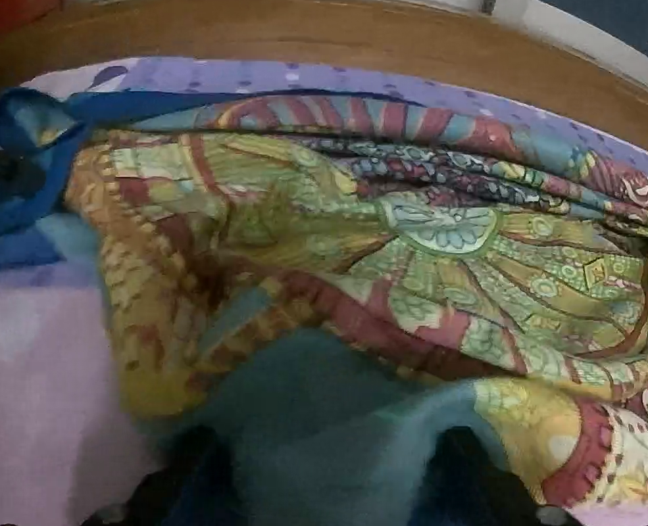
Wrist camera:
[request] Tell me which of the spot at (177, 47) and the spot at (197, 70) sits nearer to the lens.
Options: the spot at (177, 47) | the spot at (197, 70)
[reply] the spot at (197, 70)
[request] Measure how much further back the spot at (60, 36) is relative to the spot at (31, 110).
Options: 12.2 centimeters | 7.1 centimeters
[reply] 12.2 centimeters
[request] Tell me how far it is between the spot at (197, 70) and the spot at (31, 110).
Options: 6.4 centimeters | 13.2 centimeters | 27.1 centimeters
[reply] 13.2 centimeters
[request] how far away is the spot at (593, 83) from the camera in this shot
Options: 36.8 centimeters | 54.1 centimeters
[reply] 36.8 centimeters
